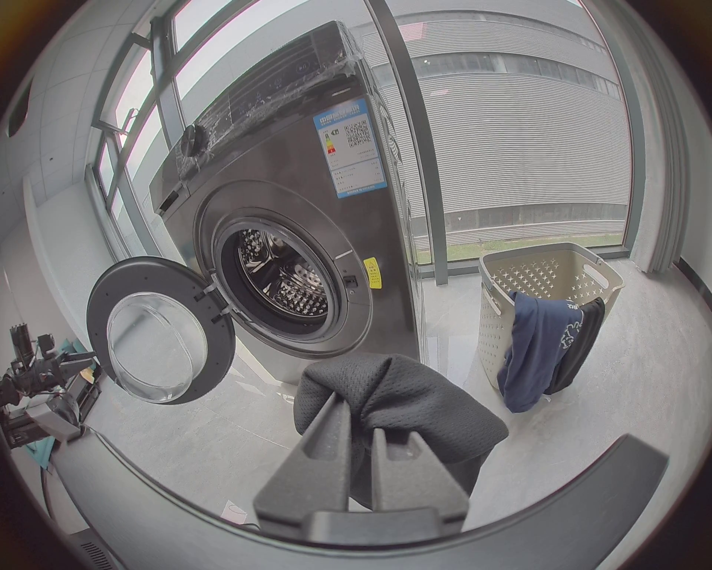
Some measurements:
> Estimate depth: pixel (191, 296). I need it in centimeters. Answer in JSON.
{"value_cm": 39.9}
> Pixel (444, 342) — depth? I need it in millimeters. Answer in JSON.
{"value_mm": 700}
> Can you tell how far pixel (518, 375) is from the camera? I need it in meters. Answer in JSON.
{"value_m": 0.305}
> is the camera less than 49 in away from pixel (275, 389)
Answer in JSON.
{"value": true}
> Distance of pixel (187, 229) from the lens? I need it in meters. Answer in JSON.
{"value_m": 0.360}
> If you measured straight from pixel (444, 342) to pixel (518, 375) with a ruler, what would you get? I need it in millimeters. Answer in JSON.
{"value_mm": 397}
